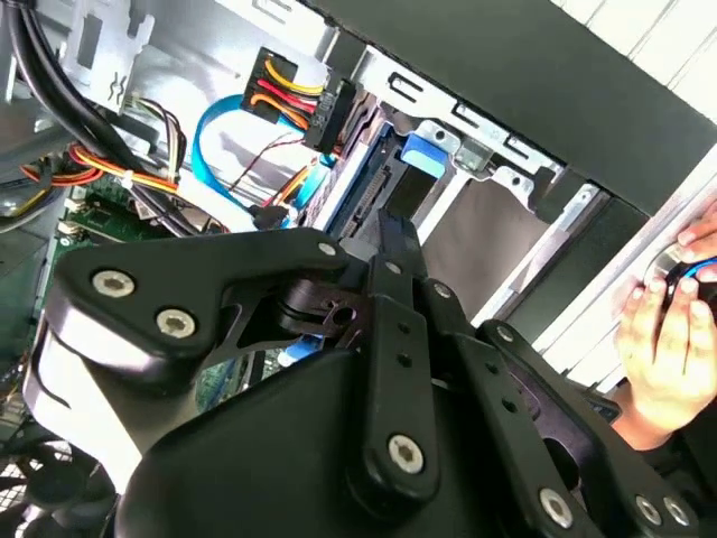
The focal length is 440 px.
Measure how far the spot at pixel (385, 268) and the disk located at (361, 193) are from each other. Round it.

about 0.06 meters

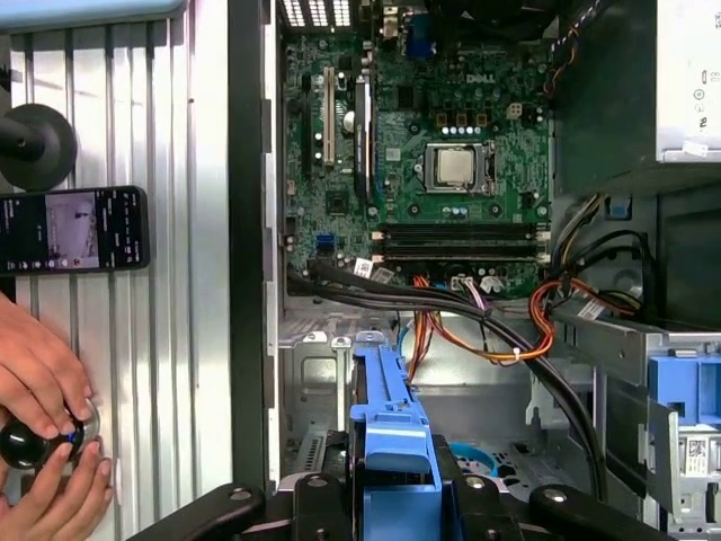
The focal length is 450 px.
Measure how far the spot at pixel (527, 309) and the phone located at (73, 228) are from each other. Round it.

about 0.44 meters

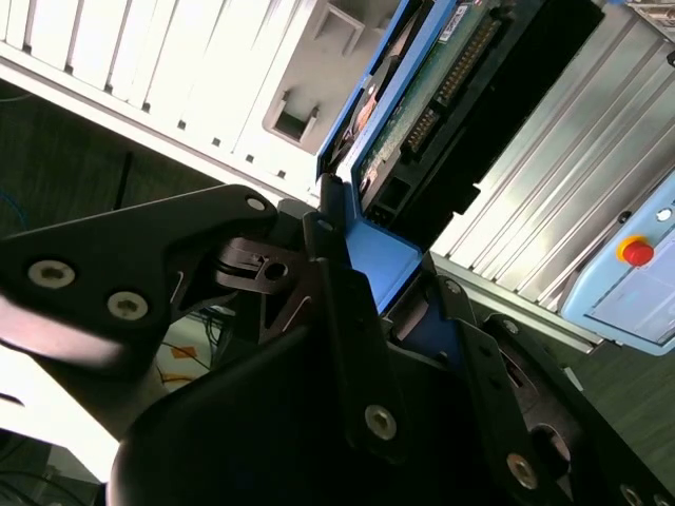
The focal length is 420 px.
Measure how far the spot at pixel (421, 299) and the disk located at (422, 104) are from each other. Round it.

about 0.06 meters

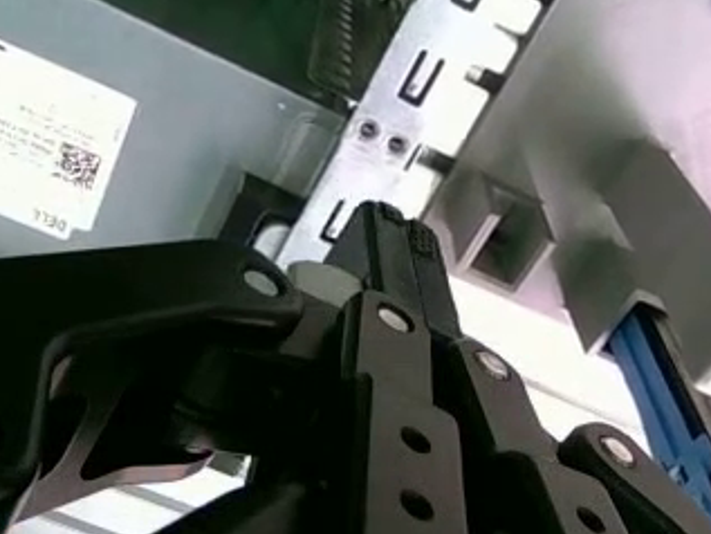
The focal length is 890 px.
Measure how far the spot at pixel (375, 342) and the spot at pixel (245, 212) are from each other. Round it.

about 0.10 meters

